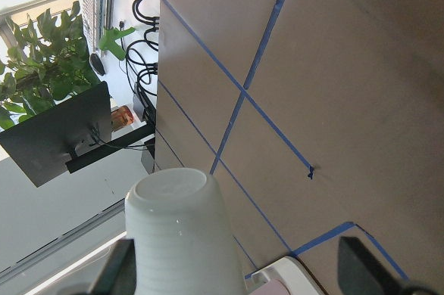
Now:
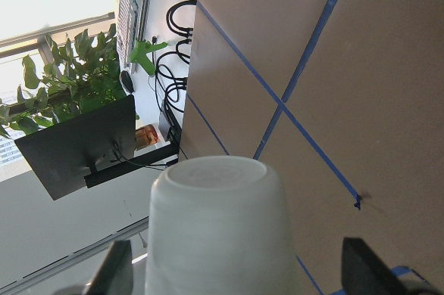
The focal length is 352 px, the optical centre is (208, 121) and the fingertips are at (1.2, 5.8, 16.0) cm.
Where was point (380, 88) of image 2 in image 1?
[321, 80]
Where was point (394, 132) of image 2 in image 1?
[334, 116]
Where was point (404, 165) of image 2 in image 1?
[344, 142]
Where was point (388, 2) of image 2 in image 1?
[321, 11]
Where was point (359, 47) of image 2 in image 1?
[302, 46]
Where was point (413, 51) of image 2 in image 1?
[342, 52]
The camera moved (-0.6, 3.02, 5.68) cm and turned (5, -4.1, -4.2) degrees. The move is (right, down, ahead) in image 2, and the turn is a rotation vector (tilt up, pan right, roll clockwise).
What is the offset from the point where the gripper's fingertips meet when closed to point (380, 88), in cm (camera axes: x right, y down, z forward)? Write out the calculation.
In image 1: (321, 80)
Lens distortion: small
Corrected for the turn = (321, 80) rotated by (-5, 4.1, 4.2) degrees = (350, 120)
Shift in y = 120 - 88 = 32 px
Pixels from centre = 120 - 121 = -1 px
Depth = (focal length × move down - pixels from centre × move ahead) / shift = (352 × 3.02 - (-1) × 5.68) / 32 = (1063.04 - (-5.68)) / 32 = 1068.72 / 32 = 33.4 cm
Right of the camera = (x - centre x) × depth / focal length = (380 - 208) × 33.4 / 352 = 16.3 cm
Down from the camera = (y - centre y) × depth / focal length = (88 - 121) × 33.4 / 352 = -3.1 cm
Offset = (right, down, depth) - fingertips = (16.3, -3.1, 33.4) - (1.2, 5.8, 16.0) = (15.1, -8.9, 17.4) cm
Is that point where the fingertips would close? no
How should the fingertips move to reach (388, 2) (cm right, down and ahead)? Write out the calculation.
In image 1: (321, 11)
Lens distortion: small
Corrected for the turn = (321, 11) rotated by (-5, 4.1, 4.2) degrees = (353, 51)
Shift in y = 51 - 2 = 49 px
Pixels from centre = 51 - 121 = -70 px
Depth = (focal length × move down - pixels from centre × move ahead) / shift = (352 × 3.02 - (-70) × 5.68) / 49 = (1063.04 - (-397.6)) / 49 = 1460.64 / 49 = 29.8 cm
Right of the camera = (x - centre x) × depth / focal length = (388 - 208) × 29.8 / 352 = 15.2 cm
Down from the camera = (y - centre y) × depth / focal length = (2 - 121) × 29.8 / 352 = -10.1 cm
Offset = (right, down, depth) - fingertips = (15.2, -10.1, 29.8) - (1.2, 5.8, 16.0) = (14.0, -15.9, 13.8) cm
Is that point where the fingertips would close? no
